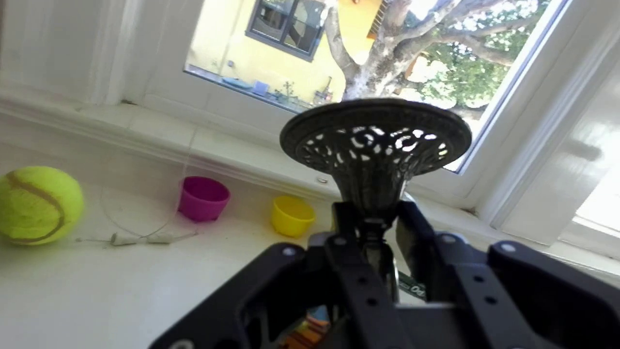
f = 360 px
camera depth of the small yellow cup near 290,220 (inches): 17.6
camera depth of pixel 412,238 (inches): 5.5
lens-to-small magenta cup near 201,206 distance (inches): 15.8
